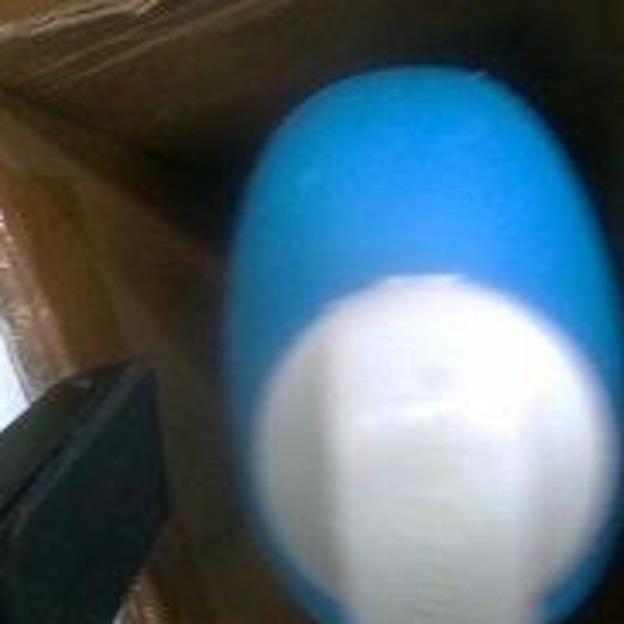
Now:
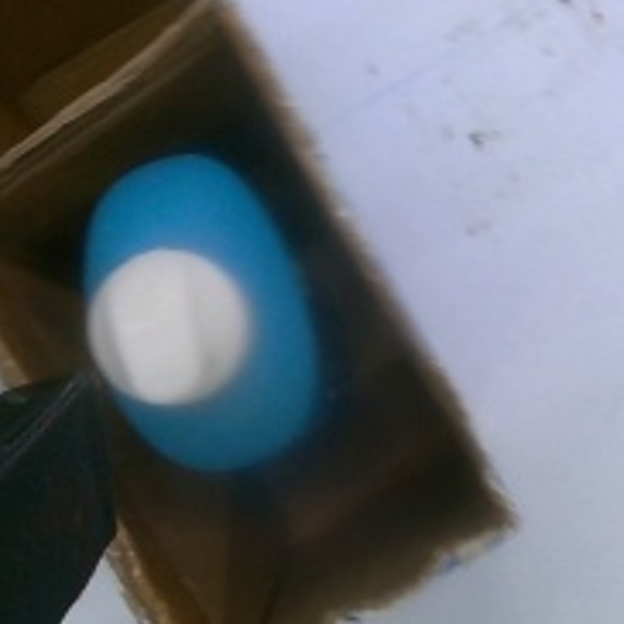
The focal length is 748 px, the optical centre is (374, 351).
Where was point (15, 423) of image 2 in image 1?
on the gripper
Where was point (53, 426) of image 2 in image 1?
on the gripper
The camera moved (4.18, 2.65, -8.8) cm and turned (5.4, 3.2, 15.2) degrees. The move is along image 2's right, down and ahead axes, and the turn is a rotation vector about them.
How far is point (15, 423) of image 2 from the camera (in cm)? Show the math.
Same point in image 1: it moves with the camera, so can't triangulate
Depth by eye ≈ 8.1 cm
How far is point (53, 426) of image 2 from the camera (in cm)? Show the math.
Same point in image 1: it moves with the camera, so can't triangulate
Depth by eye ≈ 8.3 cm
